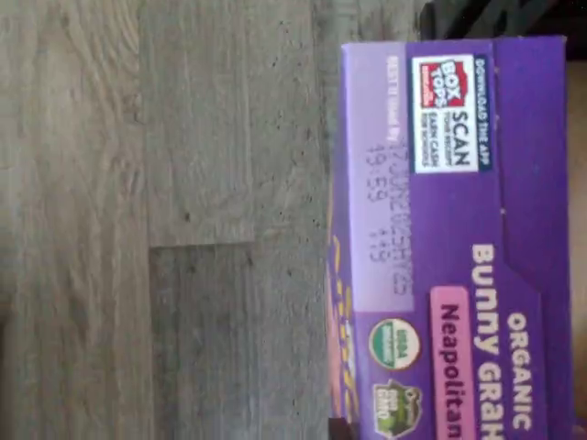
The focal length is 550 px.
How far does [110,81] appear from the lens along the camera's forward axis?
449 millimetres

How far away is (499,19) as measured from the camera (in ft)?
0.945

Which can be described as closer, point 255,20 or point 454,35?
point 454,35

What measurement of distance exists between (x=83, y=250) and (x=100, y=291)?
0.115 feet

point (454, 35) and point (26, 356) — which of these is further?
point (26, 356)

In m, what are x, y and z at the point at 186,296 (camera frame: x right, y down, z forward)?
(-0.091, 0.053, 0.440)

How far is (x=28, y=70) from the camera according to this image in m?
0.448

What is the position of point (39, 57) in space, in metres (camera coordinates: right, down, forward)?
(-0.211, -0.139, 0.449)

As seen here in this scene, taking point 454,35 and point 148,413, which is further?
point 148,413

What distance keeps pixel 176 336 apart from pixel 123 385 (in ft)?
0.180

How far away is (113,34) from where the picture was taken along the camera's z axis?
0.451m

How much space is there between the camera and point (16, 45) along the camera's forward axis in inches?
17.69

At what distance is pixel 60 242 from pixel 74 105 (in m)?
0.110

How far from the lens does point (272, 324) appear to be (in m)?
0.440

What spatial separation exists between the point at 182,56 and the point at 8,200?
0.179 metres

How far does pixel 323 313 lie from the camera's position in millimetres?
441

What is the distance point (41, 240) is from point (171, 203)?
10.6 cm

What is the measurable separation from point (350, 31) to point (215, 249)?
21.0 centimetres

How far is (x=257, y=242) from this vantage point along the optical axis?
0.443 m

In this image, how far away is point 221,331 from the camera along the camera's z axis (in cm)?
43.8

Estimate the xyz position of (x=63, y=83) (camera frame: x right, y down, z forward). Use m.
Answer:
(-0.191, -0.118, 0.448)
